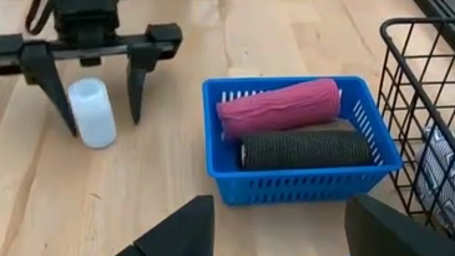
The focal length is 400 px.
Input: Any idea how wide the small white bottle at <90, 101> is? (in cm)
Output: About 3.3 centimetres
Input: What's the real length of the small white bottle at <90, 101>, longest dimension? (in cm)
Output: About 6.6 centimetres
